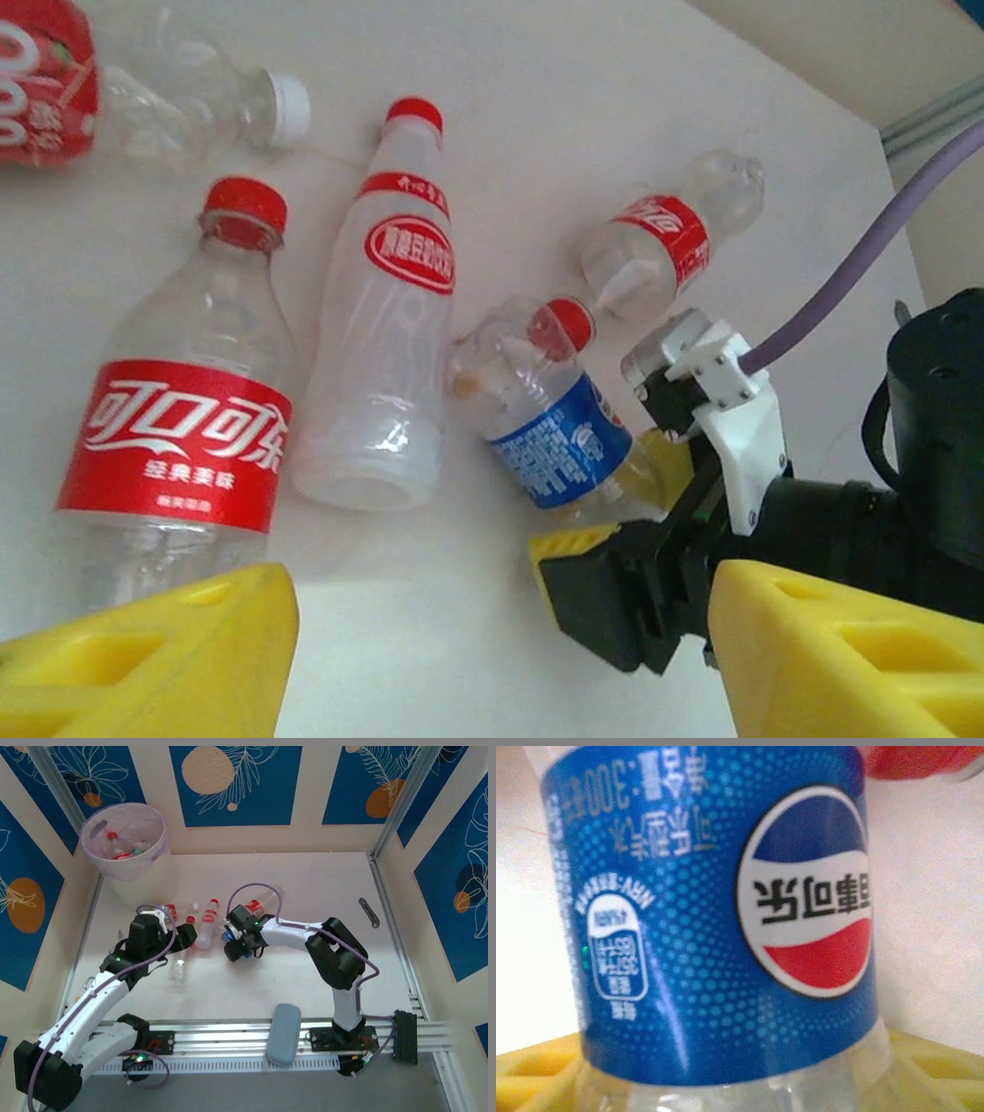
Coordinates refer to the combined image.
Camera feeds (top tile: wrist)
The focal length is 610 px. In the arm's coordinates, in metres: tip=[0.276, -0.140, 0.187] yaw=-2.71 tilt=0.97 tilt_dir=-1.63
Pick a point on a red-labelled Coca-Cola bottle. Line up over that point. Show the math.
Red-labelled Coca-Cola bottle: pixel (182, 439)
Where the gripper would land: (245, 599)
Offset right in the picture ~ -0.037 m
Offset up in the picture ~ 0.044 m
Picture right, in the arm's axes = (cos(yaw), sin(yaw)) = (cos(-2.71), sin(-2.71)) = (-0.908, -0.418)
Picture up, in the arm's axes = (-sin(yaw), cos(yaw)) = (0.418, -0.908)
Move = offset right * picture right + offset up * picture up = -0.037 * (-0.908, -0.418) + 0.044 * (0.418, -0.908) = (0.052, -0.024) m
New position = tip + move = (0.276, -0.140) + (0.052, -0.024) = (0.328, -0.164) m
Length of the move = sqrt(0.052**2 + (-0.024)**2) = 0.057 m
Lined up before the move (within 0.02 m)? 0.057 >= 0.02, so no
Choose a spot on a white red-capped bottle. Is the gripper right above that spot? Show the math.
White red-capped bottle: pixel (385, 346)
Where the gripper would land: (245, 599)
Offset right in the picture ~ 0.032 m
Offset up in the picture ~ 0.094 m
Picture right, in the arm's axes = (cos(yaw), sin(yaw)) = (cos(-2.71), sin(-2.71)) = (-0.908, -0.418)
Picture up, in the arm's axes = (-sin(yaw), cos(yaw)) = (0.418, -0.908)
Move = offset right * picture right + offset up * picture up = 0.032 * (-0.908, -0.418) + 0.094 * (0.418, -0.908) = (0.010, -0.099) m
New position = tip + move = (0.276, -0.140) + (0.010, -0.099) = (0.286, -0.239) m
Length of the move = sqrt(0.010**2 + (-0.099)**2) = 0.100 m
Lined up (within 0.02 m)? 0.100 >= 0.02, so no
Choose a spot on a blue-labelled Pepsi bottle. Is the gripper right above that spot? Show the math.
Blue-labelled Pepsi bottle: pixel (546, 428)
Where the gripper would land: (245, 599)
Offset right in the picture ~ 0.106 m
Offset up in the picture ~ 0.070 m
Picture right, in the arm's axes = (cos(yaw), sin(yaw)) = (cos(-2.71), sin(-2.71)) = (-0.908, -0.418)
Picture up, in the arm's axes = (-sin(yaw), cos(yaw)) = (0.418, -0.908)
Move = offset right * picture right + offset up * picture up = 0.106 * (-0.908, -0.418) + 0.070 * (0.418, -0.908) = (-0.067, -0.108) m
New position = tip + move = (0.276, -0.140) + (-0.067, -0.108) = (0.209, -0.248) m
Length of the move = sqrt((-0.067)**2 + (-0.108)**2) = 0.127 m
Lined up (within 0.02 m)? 0.127 >= 0.02, so no
